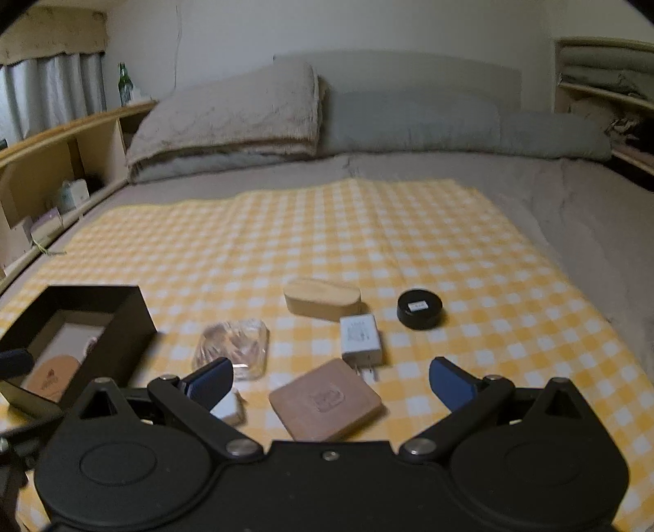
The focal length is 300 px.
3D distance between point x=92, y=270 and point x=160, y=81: 1109 millimeters
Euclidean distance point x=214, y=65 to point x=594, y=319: 1495 millimeters
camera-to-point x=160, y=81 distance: 999 millimeters
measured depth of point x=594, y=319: 266 millimeters
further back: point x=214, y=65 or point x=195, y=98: point x=214, y=65
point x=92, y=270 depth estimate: 455 millimeters
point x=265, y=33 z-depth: 939 millimeters
